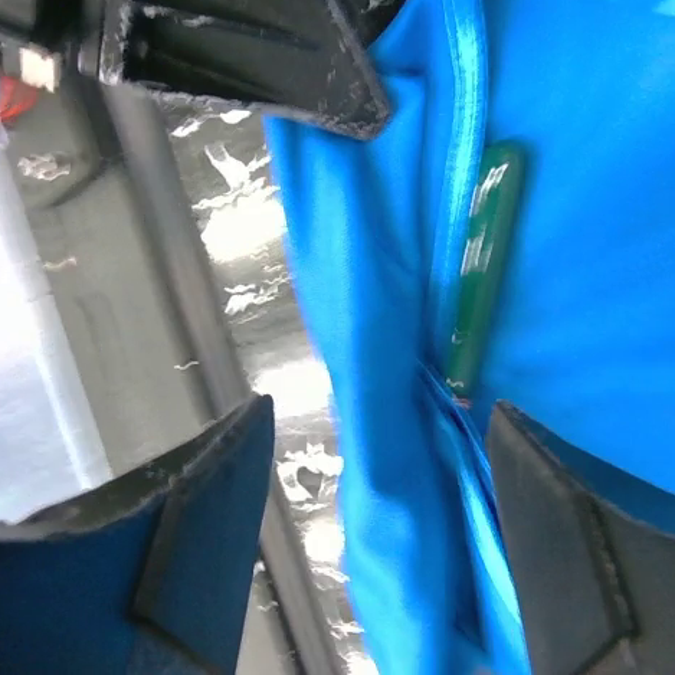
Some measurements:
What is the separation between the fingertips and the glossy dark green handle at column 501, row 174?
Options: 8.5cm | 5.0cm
8.5cm

